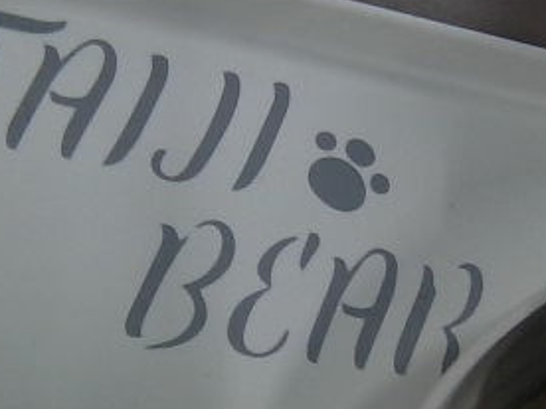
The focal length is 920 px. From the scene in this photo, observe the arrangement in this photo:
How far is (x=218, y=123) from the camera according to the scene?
0.22 metres

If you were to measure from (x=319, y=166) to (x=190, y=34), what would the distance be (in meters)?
0.04

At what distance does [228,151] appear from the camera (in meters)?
0.22

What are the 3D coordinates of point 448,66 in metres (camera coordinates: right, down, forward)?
(0.045, -0.035, 0.241)

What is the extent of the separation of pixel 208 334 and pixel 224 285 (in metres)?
0.01

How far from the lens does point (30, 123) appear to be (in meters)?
0.21

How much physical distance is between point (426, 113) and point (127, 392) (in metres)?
0.10

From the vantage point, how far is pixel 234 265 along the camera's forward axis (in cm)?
20.9

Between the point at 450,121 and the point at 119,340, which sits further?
the point at 450,121

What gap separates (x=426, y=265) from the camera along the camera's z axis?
0.731 feet

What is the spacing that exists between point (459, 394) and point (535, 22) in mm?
113

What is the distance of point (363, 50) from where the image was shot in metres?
0.23

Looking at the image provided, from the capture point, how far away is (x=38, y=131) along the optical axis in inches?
8.16

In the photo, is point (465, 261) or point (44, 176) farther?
point (465, 261)

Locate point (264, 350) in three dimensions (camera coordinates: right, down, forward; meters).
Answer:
(-0.002, 0.033, 0.205)

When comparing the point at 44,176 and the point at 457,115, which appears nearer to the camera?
the point at 44,176

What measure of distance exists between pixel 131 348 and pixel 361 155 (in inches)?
2.93

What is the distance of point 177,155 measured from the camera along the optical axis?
214 millimetres

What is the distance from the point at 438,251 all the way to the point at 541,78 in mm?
58

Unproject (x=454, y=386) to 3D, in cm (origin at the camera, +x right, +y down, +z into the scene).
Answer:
(3.9, 3.9, 19.6)

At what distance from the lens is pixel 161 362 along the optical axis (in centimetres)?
19.7
